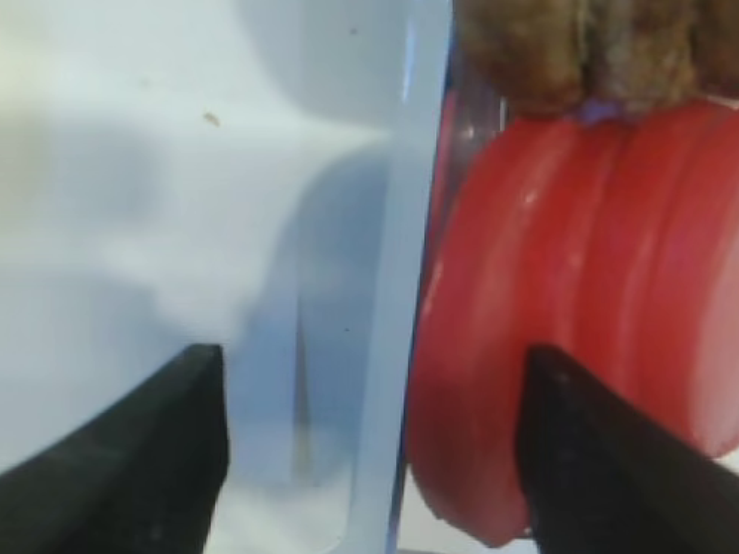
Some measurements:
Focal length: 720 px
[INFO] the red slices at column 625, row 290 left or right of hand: right
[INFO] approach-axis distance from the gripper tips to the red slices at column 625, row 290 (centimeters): 0.7
